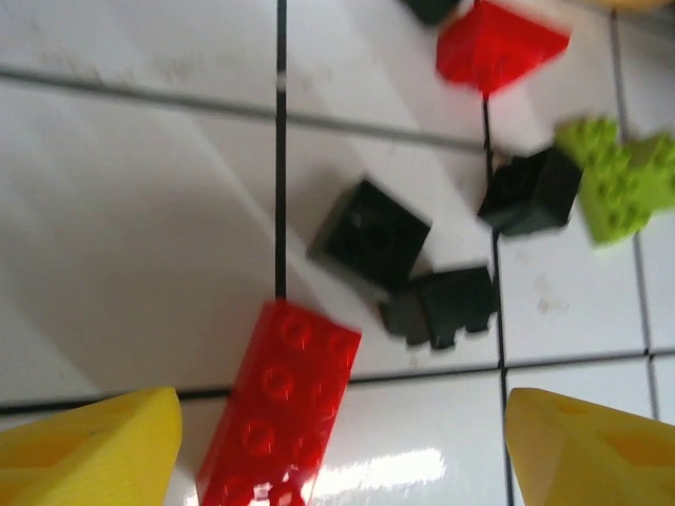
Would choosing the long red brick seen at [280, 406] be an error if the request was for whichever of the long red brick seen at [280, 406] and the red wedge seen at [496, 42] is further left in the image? no
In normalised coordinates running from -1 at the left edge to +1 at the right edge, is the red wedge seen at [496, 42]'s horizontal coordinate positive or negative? positive
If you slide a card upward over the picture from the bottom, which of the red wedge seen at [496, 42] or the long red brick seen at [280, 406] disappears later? the red wedge
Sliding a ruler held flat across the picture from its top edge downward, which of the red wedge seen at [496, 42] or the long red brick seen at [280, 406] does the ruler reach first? the red wedge
